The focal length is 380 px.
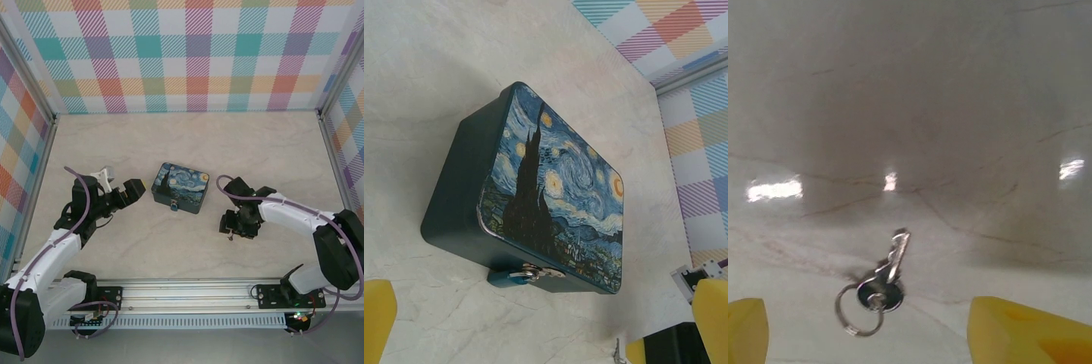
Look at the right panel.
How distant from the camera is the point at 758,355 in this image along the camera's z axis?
84 mm

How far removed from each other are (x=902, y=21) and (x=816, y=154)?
40mm

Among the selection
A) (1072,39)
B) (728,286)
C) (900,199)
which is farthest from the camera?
(728,286)

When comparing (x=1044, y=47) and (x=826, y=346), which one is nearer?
(x=1044, y=47)

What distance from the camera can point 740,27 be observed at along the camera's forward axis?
0.279 feet

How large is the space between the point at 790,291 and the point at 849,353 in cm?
3.2

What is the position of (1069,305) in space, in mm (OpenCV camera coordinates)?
(44, 35, 114)

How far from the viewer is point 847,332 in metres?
0.128

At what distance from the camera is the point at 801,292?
0.402 ft

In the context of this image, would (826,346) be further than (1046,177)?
Yes

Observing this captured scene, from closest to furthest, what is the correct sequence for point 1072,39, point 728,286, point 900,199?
point 1072,39
point 900,199
point 728,286

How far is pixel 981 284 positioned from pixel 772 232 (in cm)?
6.4

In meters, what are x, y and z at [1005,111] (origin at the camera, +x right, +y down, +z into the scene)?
(0.022, -0.016, 0.090)

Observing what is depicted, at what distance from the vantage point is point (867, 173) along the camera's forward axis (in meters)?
0.100

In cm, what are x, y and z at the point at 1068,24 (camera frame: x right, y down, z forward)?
(3.2, -3.2, 8.1)

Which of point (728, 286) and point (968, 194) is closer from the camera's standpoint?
point (968, 194)

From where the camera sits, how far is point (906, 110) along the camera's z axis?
0.091m

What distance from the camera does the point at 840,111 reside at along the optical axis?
0.305ft

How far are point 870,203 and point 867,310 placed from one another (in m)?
0.040

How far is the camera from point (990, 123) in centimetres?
9.2

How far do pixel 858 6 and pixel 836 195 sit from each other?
0.049 metres

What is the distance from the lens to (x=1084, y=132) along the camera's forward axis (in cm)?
9.1
